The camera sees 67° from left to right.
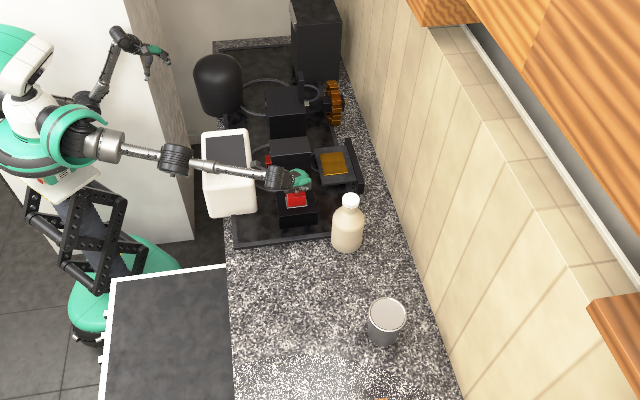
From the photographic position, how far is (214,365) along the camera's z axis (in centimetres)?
149.0

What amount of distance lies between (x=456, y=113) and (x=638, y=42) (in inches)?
26.35

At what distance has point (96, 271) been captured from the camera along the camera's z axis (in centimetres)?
218.1

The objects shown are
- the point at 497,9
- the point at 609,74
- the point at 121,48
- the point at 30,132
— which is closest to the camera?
the point at 609,74

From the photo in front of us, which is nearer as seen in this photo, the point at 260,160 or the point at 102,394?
the point at 102,394

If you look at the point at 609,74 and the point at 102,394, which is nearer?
the point at 609,74

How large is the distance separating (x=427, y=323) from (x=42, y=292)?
209.8cm

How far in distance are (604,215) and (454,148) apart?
381 mm

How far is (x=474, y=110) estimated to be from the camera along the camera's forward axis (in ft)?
3.68

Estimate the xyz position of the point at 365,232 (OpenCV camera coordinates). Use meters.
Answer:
(0.167, 0.119, 1.774)

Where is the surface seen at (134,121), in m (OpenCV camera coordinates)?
(-0.809, -0.342, 2.110)

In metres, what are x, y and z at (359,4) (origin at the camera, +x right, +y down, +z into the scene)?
(0.165, -0.816, 2.020)

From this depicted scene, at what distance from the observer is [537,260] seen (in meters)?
0.94

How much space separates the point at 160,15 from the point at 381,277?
1922 millimetres

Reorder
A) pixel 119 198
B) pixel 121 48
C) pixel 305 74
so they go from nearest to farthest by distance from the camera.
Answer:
pixel 121 48 < pixel 119 198 < pixel 305 74

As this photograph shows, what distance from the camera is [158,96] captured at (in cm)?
218.5

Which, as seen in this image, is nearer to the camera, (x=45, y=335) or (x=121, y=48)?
(x=121, y=48)

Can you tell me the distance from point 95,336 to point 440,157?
182.0cm

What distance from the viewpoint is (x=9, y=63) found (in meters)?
1.35

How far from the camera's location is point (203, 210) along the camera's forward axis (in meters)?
2.96

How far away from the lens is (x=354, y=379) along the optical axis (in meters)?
1.43

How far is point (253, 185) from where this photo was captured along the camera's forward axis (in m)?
1.69

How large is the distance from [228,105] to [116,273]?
2.977 feet
